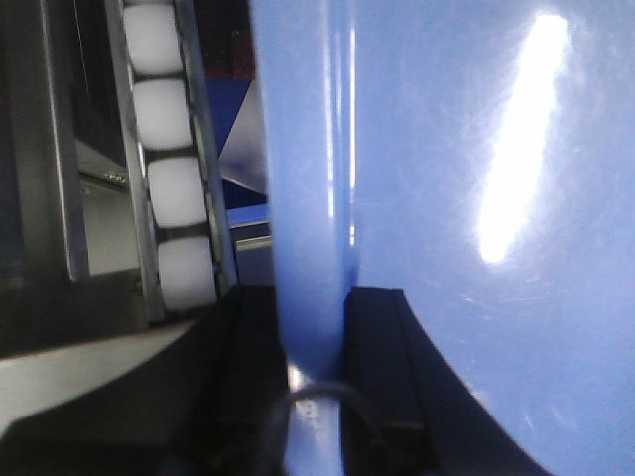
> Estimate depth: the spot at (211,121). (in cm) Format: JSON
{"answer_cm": 22.0}
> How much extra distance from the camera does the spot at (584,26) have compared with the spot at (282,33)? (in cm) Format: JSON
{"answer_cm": 5.6}
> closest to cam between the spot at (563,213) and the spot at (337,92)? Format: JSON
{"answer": "spot at (337,92)"}
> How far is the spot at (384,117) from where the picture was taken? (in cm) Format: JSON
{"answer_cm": 14.1}
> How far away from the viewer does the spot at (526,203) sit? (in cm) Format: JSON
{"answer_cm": 15.0}
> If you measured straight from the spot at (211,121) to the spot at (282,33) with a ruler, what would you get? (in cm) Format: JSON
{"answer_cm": 14.5}
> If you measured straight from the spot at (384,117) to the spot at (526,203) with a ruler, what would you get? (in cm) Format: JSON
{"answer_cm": 5.1}
